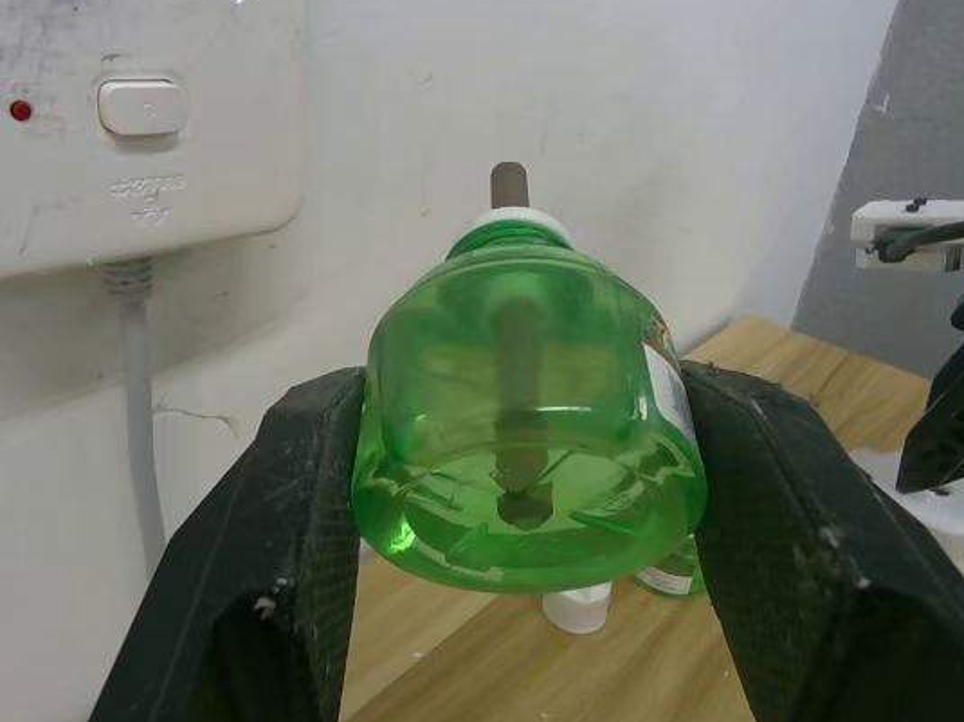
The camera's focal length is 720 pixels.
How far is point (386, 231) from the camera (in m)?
0.265
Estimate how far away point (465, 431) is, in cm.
7.7
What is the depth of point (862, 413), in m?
0.491
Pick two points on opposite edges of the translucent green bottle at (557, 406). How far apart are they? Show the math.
Physical size ~ 3.9 cm
Endpoints: (363, 389), (691, 419)
Apparent size = sqrt((691 - 363)**2 + (419 - 389)**2) = 329 px
